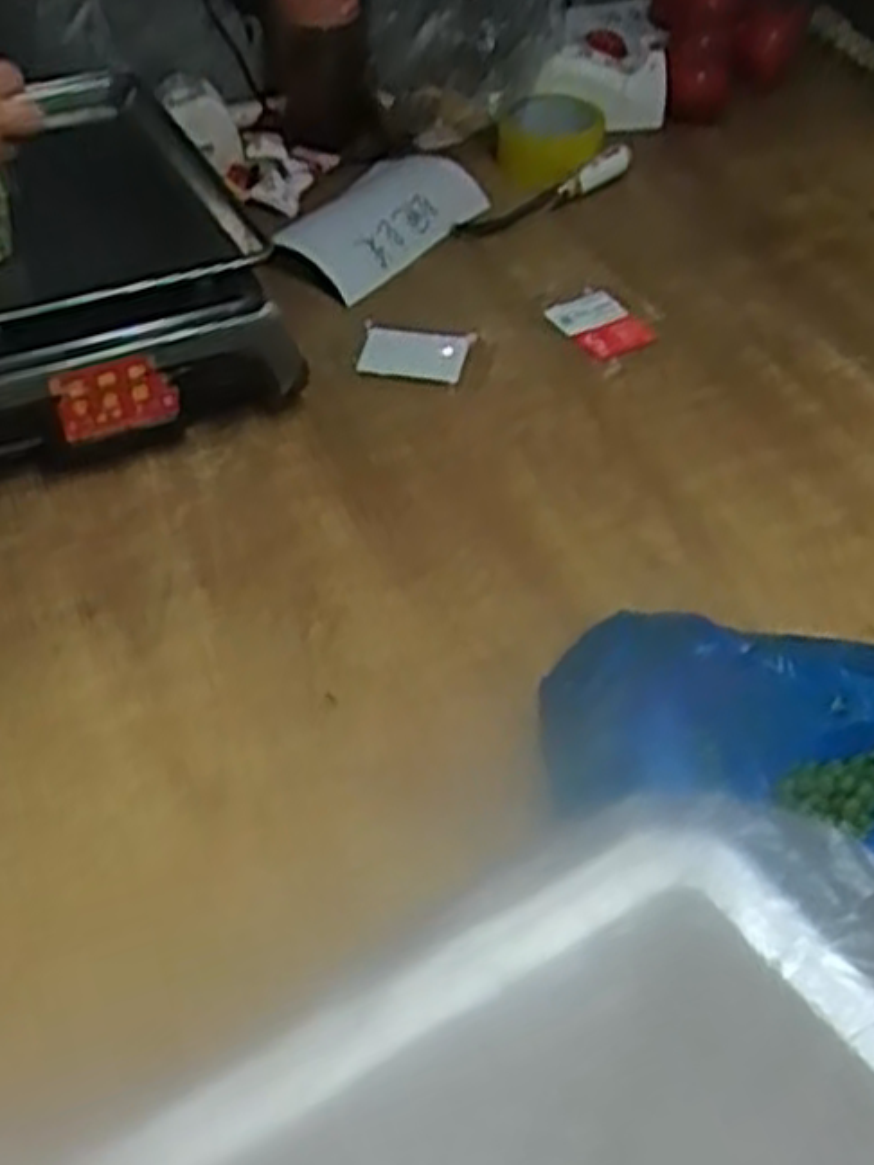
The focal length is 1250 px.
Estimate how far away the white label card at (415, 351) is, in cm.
97.8
